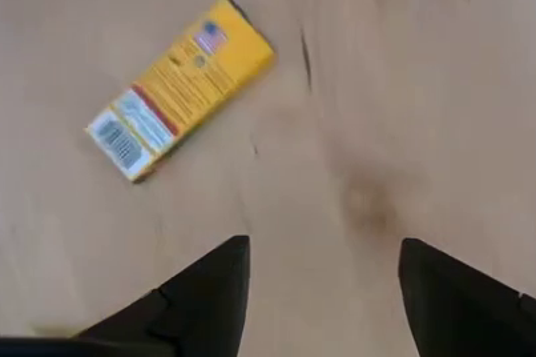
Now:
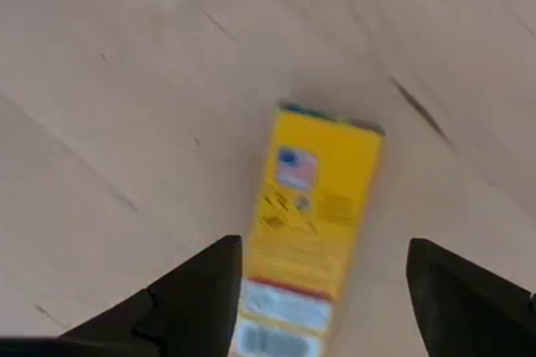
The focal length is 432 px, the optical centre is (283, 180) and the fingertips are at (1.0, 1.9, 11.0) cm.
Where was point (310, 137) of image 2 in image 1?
[231, 24]
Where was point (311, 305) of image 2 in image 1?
[161, 131]
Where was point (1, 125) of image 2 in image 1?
out of view
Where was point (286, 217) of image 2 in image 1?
[184, 64]
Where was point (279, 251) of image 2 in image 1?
[165, 81]
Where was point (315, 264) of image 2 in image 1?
[182, 105]
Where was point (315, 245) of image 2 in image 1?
[189, 92]
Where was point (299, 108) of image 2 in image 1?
[235, 4]
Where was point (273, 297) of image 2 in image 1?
[140, 109]
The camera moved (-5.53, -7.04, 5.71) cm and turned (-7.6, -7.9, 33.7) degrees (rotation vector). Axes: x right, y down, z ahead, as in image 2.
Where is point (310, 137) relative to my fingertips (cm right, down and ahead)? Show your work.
Same point in image 1: (231, 24)
Lens distortion: small
Without the rotation = (231, 24) rotated by (7.6, 7.9, -33.7) degrees = (190, 4)
Shift in y = 4 - 137 = -133 px
Pixels from centre = 4 - 180 = -176 px
Depth = (focal length · move down - pixels from centre · move ahead) / shift = (432 · (-7.04) - (-176) · 5.71) / (-133) = (-3041.28 - (-1004.96)) / (-133) = -2036.32 / (-133) = 15.3 cm
Right of the camera = (x - centre x) · depth / focal length = (310 - 283) · 15.3 / 432 = 1.0 cm
Down from the camera = (y - centre y) · depth / focal length = (137 - 180) · 15.3 / 432 = -1.5 cm
Offset = (right, down, depth) - fingertips = (1.0, -1.5, 15.3) - (1.0, 1.9, 11.0) = (0.0, -3.4, 4.3) cm
Would closing now pinch that exact spot? no
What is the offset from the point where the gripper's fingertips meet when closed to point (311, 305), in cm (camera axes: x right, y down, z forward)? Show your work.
Same point in image 1: (161, 131)
Lens distortion: small
Without the rotation = (161, 131) rotated by (7.6, 7.9, -33.7) degrees = (196, 136)
Shift in y = 136 - 305 = -169 px
Pixels from centre = 136 - 180 = -44 px
Depth = (focal length · move down - pixels from centre · move ahead) / shift = (432 · (-7.04) - (-44) · 5.71) / (-169) = (-3041.28 - (-251.24)) / (-169) = -2790.04 / (-169) = 16.5 cm
Right of the camera = (x - centre x) · depth / focal length = (311 - 283) · 16.5 / 432 = 1.1 cm
Down from the camera = (y - centre y) · depth / focal length = (305 - 180) · 16.5 / 432 = 4.8 cm
Offset = (right, down, depth) - fingertips = (1.1, 4.8, 16.5) - (1.0, 1.9, 11.0) = (0.1, 2.9, 5.5) cm
Would closing now pinch that exact spot? no
